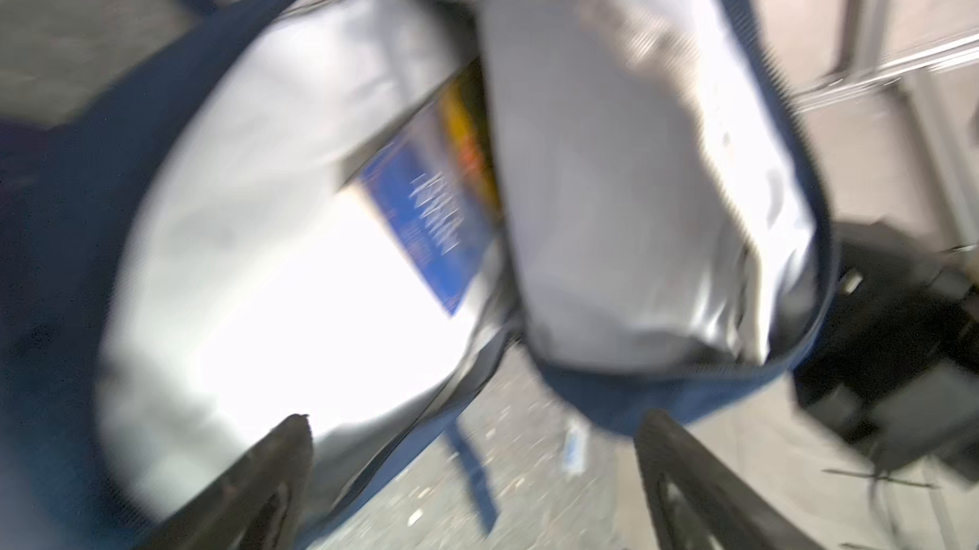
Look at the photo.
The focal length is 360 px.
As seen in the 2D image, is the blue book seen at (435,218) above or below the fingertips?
Above.

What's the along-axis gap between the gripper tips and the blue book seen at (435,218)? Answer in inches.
5.2 in.

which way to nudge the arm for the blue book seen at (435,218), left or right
Left.

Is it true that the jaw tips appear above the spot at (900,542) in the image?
Yes.

